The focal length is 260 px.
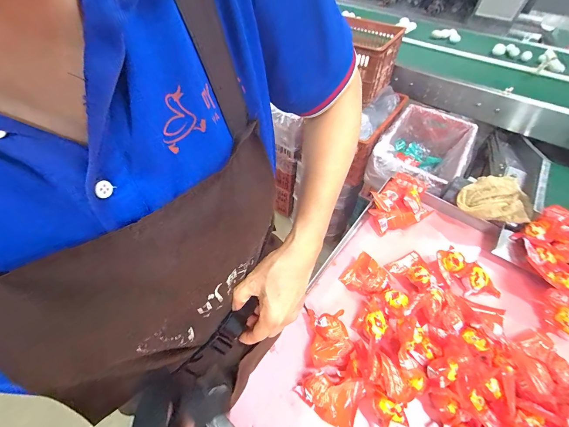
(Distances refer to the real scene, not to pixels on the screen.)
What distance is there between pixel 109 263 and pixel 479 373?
0.650m

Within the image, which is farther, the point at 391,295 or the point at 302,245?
the point at 391,295

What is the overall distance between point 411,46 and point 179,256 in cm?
233.9

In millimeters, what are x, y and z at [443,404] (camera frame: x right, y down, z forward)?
(288, 346, 471)

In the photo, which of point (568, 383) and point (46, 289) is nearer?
point (46, 289)

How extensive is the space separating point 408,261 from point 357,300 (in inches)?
7.00

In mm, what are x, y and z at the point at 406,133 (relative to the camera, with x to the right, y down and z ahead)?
(636, -420, 1359)

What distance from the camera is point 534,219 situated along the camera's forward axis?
68.2 cm

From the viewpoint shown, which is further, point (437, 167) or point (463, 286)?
point (437, 167)

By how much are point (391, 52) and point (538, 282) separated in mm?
1141

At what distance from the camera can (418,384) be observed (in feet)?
1.588

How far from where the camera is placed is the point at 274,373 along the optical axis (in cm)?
53.3

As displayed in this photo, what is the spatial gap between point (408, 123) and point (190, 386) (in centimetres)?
142.4

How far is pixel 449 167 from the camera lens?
3.929 feet

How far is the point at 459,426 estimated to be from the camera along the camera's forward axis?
1.477 ft

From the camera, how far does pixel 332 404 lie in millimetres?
483

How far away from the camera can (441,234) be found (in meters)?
0.787

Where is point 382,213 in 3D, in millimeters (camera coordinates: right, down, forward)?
(291, 1, 771)

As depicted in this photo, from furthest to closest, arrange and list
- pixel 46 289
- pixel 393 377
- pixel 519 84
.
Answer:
pixel 519 84
pixel 393 377
pixel 46 289

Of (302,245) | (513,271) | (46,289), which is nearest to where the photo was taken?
(46,289)

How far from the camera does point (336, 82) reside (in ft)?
0.929

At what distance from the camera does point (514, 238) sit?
0.687m

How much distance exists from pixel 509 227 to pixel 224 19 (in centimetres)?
85.9
